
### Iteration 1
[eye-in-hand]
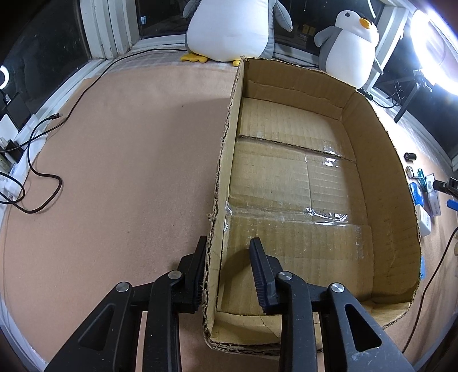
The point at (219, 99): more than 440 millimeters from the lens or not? No.
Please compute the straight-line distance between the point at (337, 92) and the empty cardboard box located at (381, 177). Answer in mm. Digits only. 129
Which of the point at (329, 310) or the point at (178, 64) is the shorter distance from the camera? point at (329, 310)

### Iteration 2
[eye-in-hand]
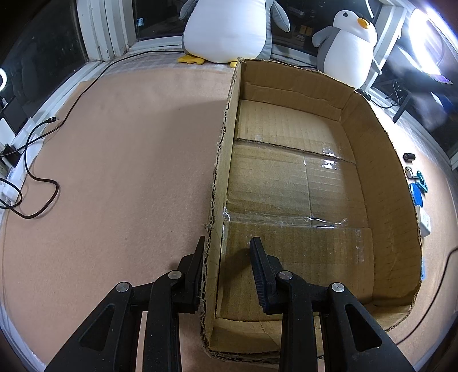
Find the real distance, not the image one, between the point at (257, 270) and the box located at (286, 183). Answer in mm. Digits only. 94
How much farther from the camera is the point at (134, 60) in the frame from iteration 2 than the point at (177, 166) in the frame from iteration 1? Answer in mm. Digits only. 126
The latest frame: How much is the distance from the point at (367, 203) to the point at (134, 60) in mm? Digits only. 533
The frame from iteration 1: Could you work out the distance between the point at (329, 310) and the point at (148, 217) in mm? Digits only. 145
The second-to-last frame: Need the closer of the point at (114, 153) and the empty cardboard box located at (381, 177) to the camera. empty cardboard box located at (381, 177)
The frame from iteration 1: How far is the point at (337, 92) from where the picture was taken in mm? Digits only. 179
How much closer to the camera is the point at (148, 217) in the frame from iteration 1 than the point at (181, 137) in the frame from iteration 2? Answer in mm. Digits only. 38
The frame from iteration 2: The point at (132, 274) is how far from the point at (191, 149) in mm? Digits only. 129
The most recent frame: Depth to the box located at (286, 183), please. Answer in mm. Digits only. 159
